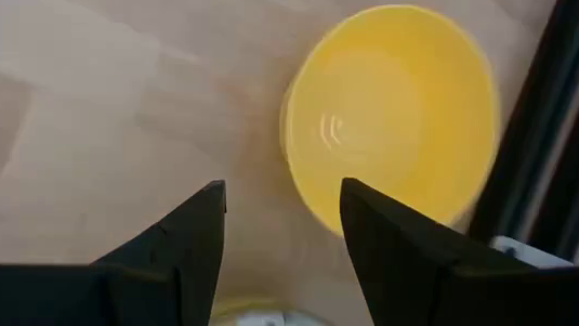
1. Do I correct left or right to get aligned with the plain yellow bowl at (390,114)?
right
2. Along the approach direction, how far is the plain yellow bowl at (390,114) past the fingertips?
about 13.3 centimetres
